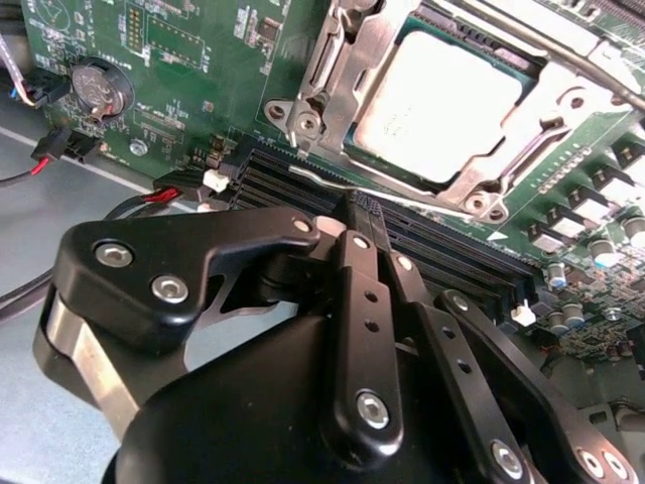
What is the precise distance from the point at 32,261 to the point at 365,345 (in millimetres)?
146

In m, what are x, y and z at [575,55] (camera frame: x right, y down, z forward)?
(0.071, -0.051, 0.110)

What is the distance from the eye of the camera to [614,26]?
0.10m

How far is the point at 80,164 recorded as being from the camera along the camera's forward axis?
0.18m

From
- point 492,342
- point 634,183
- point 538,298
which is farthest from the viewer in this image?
point 538,298

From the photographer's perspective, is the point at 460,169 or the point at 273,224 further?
the point at 460,169

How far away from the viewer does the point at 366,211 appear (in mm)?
148

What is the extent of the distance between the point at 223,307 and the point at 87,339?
4.0cm

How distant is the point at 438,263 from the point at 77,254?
147 mm

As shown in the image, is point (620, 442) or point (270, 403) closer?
point (270, 403)

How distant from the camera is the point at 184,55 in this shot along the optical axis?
139 mm

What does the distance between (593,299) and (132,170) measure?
0.22 m

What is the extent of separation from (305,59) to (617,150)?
10.6cm

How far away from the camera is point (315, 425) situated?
0.211ft

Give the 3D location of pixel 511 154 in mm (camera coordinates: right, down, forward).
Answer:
(63, -28, 133)

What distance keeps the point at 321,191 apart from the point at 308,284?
6.1cm

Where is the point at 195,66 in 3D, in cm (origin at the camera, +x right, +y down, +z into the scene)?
(-4.5, -6.2, 14.1)

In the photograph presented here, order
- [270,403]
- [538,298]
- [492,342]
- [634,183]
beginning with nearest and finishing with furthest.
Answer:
[270,403] → [492,342] → [634,183] → [538,298]

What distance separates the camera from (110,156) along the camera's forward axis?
18.4 cm

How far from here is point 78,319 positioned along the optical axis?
0.07m

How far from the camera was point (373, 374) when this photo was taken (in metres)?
0.07

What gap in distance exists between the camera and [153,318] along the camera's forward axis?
0.220 feet

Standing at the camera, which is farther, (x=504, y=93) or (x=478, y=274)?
(x=478, y=274)
